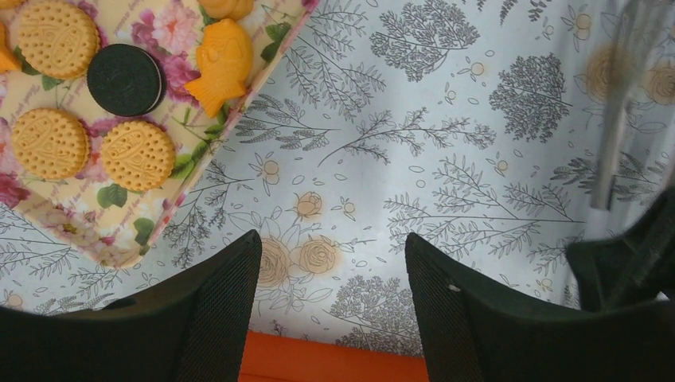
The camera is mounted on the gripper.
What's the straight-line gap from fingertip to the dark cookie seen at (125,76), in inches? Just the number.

7.1

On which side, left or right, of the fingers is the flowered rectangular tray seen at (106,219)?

left

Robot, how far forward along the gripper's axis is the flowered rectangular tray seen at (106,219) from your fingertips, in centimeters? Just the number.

6.4

